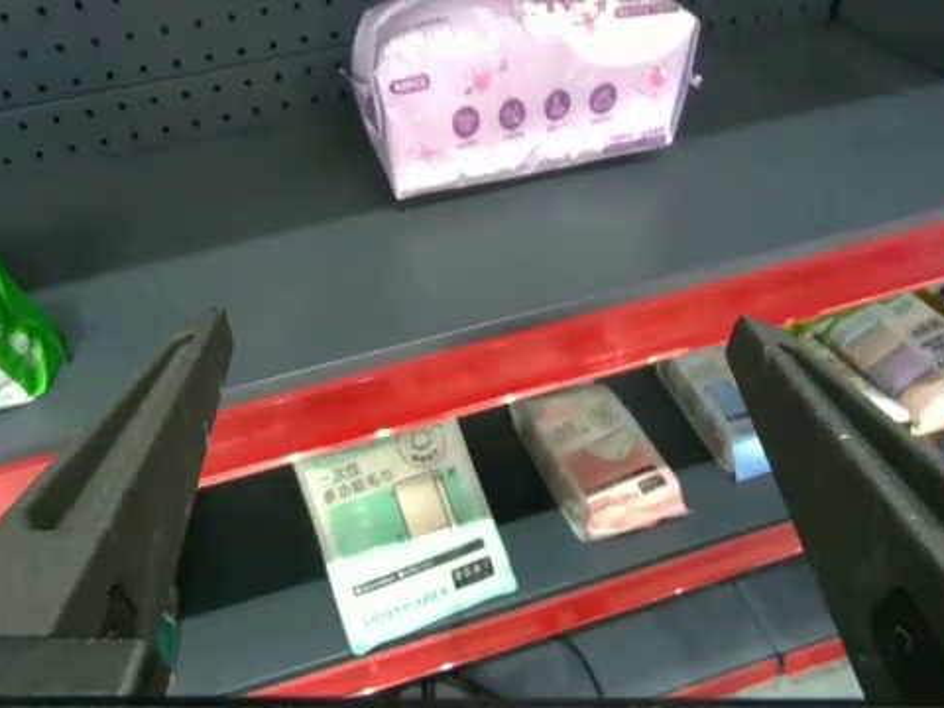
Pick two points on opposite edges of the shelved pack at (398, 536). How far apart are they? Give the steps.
Physical span ≈ 17.6 cm
Edges: (325, 560), (486, 508)
Apparent span = √((486 - 325)² + (560 - 508)²) = 169 px
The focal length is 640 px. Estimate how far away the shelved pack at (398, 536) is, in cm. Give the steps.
Distance from the camera = focal length · physical span / apparent span = 640 · 17.6 / 169 = 66.7 cm
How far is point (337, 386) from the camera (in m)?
0.357
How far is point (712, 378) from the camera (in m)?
0.804
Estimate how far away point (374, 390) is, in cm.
36.2
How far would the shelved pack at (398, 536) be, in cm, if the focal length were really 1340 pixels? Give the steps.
Distance from the camera = focal length · physical span / apparent span = 1340 · 17.6 / 169 = 139.6 cm
